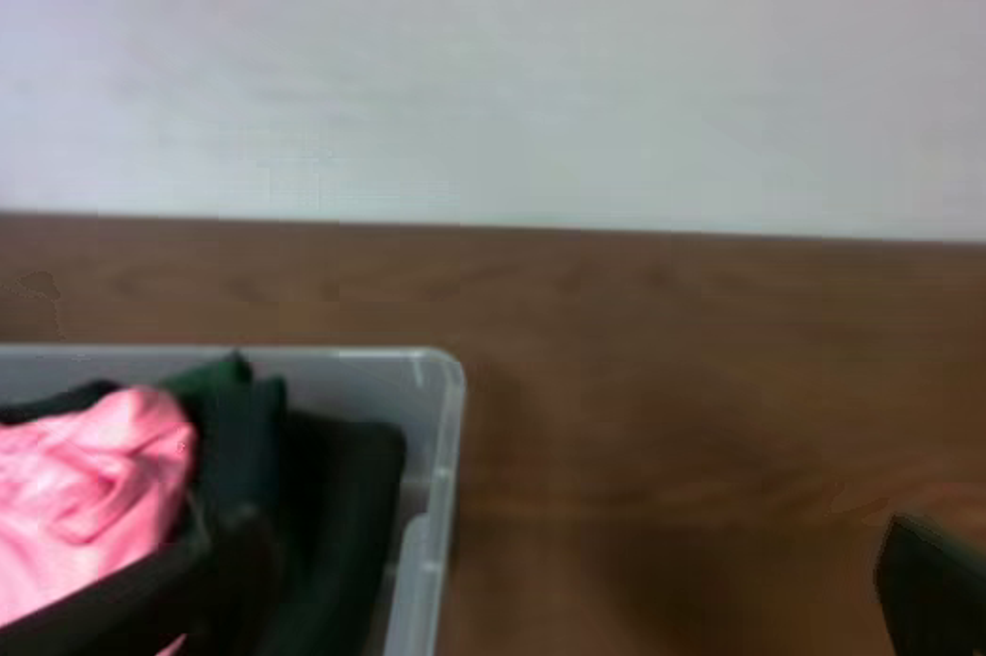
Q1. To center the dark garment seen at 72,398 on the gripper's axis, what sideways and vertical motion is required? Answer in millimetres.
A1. left 301 millimetres; down 112 millimetres

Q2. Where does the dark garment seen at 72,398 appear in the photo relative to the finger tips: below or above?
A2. above

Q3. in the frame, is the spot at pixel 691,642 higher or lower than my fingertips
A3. lower

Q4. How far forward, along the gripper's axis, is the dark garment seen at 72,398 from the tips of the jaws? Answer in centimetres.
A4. 23.9 centimetres

